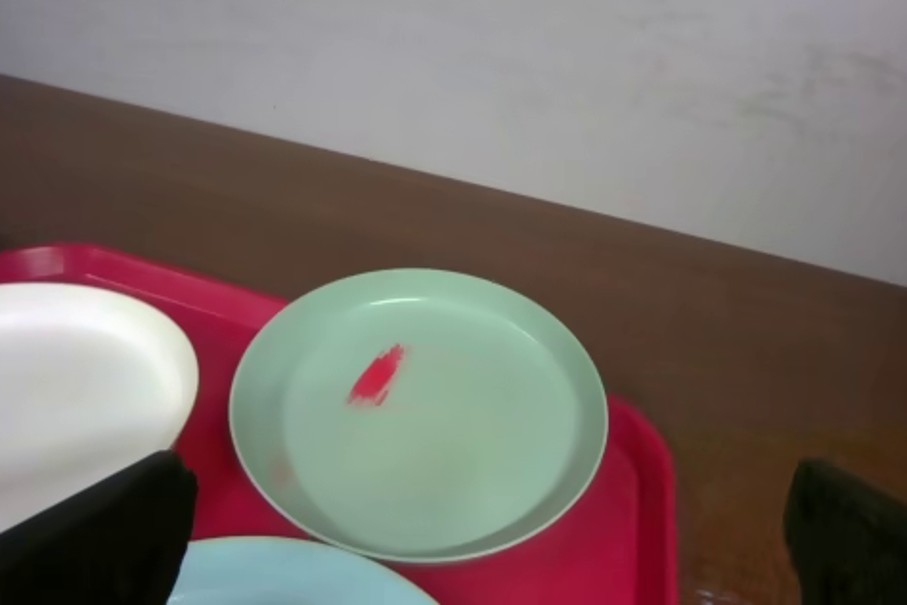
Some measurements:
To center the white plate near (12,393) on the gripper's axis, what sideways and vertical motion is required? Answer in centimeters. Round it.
To line the gripper up with the white plate near (12,393) in its own frame, it should move 23 centimeters to the left and 11 centimeters down.
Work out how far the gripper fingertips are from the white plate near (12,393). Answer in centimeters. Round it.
The gap is 31 centimeters.
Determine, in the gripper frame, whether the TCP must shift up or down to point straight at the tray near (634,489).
In the gripper's frame, the vertical direction toward the tray near (634,489) is down.
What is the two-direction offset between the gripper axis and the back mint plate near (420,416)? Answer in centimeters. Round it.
Shift 4 centimeters to the left and 14 centimeters down.
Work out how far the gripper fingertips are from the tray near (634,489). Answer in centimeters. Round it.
The gap is 25 centimeters.
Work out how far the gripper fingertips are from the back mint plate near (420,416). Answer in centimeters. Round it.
The gap is 24 centimeters.
